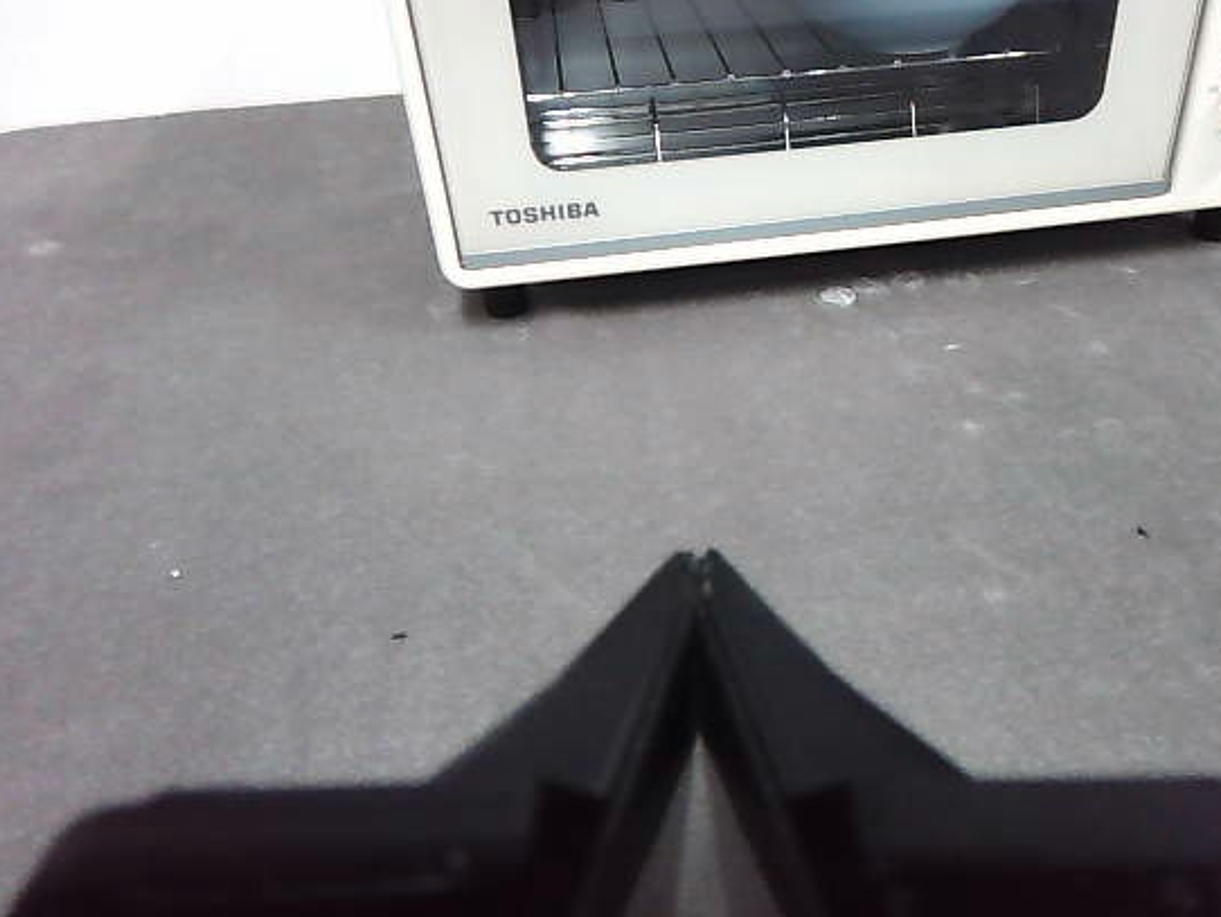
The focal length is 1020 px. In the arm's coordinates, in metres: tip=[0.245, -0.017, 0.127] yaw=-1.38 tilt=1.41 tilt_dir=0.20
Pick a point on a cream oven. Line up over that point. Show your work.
Cream oven: pixel (1141, 5)
Spot straight below the gripper: below the image
Gap right in the image: about 0.161 m
Gap up in the image: about 0.299 m
Image right, in the arm's axes = (cos(yaw), sin(yaw)) = (cos(-1.38), sin(-1.38)) = (0.190, -0.982)
Image up, in the arm's axes = (-sin(yaw), cos(yaw)) = (0.982, 0.190)
Move = gap right * image right + gap up * image up = 0.161 * (0.190, -0.982) + 0.299 * (0.982, 0.190) = (0.324, -0.101) m
New position = tip + move = (0.245, -0.017) + (0.324, -0.101) = (0.569, -0.118) m
Length of the move = sqrt(0.324^2 + (-0.101)^2) = 0.339 m
Lined up before the move (within 0.02 m)? 0.339 >= 0.02, so no
